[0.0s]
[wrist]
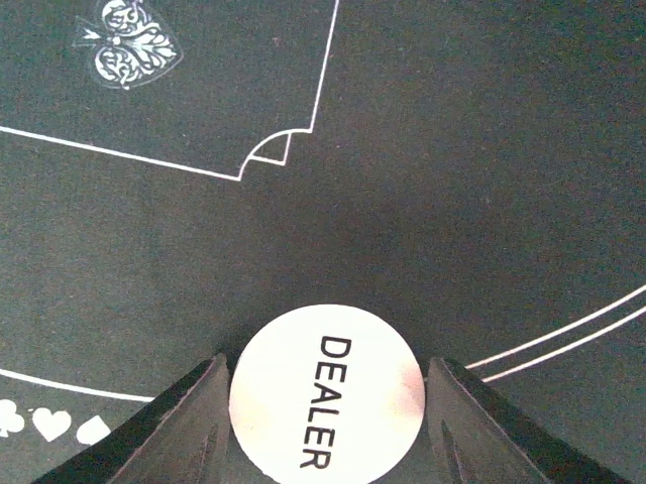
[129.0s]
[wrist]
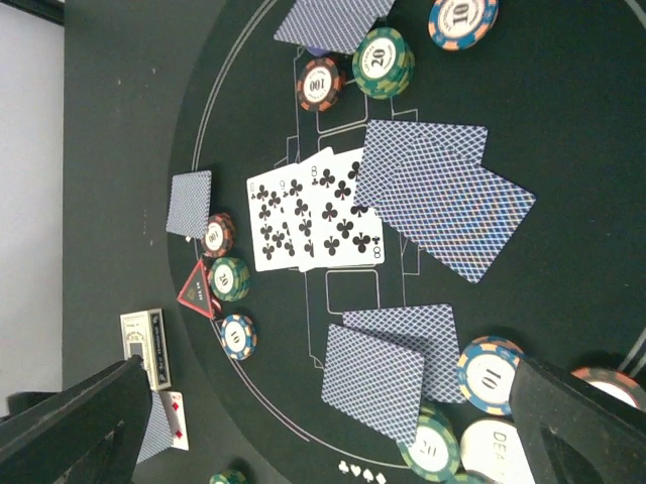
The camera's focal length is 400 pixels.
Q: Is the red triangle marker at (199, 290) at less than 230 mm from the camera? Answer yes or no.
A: no
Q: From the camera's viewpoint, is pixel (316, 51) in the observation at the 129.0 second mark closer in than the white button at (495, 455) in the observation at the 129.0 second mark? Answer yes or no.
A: no
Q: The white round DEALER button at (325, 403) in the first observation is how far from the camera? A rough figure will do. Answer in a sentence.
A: The white round DEALER button at (325, 403) in the first observation lies at roughly 94 mm from the camera.
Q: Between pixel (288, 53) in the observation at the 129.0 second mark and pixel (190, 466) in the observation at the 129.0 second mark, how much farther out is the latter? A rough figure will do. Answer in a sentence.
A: Taking pixel (288, 53) in the observation at the 129.0 second mark as the reference, pixel (190, 466) in the observation at the 129.0 second mark is farther away by 96 mm.
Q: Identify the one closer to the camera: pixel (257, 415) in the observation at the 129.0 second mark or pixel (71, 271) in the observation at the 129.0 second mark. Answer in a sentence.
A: Between pixel (257, 415) in the observation at the 129.0 second mark and pixel (71, 271) in the observation at the 129.0 second mark, the lens is nearest to pixel (257, 415) in the observation at the 129.0 second mark.
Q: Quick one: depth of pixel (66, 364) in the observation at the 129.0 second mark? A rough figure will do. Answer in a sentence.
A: Relative to the camera, pixel (66, 364) in the observation at the 129.0 second mark sits at a depth of 635 mm.
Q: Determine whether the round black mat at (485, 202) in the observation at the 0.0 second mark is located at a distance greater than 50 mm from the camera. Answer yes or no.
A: yes
